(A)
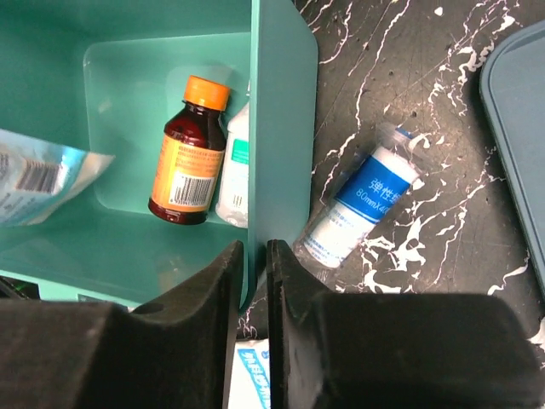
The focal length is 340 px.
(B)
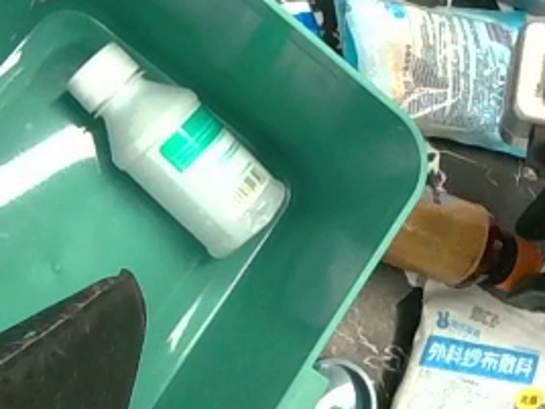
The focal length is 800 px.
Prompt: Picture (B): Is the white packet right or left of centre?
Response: right

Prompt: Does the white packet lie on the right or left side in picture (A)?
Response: left

